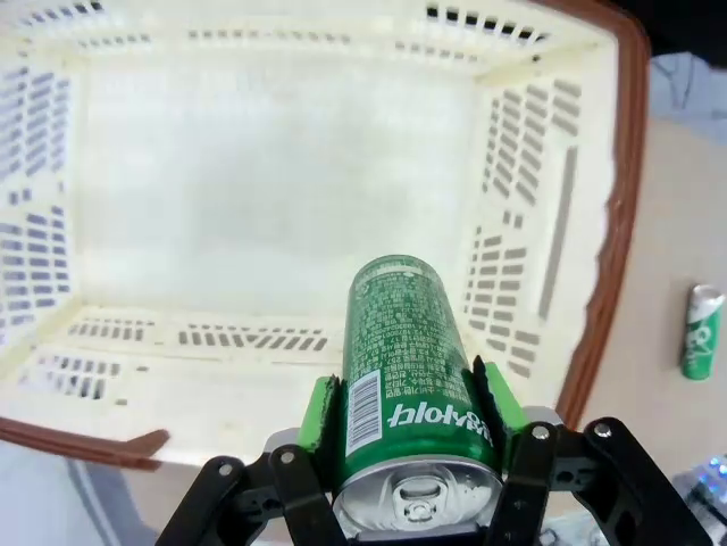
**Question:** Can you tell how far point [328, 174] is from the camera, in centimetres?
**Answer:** About 33.6 cm.

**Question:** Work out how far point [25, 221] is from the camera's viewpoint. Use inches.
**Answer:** About 9.0 in.

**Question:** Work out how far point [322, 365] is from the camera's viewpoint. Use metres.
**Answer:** About 0.291 m.

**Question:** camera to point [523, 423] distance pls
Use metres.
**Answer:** About 0.104 m.

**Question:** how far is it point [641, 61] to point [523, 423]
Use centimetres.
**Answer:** About 17.4 cm.

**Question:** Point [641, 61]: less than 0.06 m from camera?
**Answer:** No.

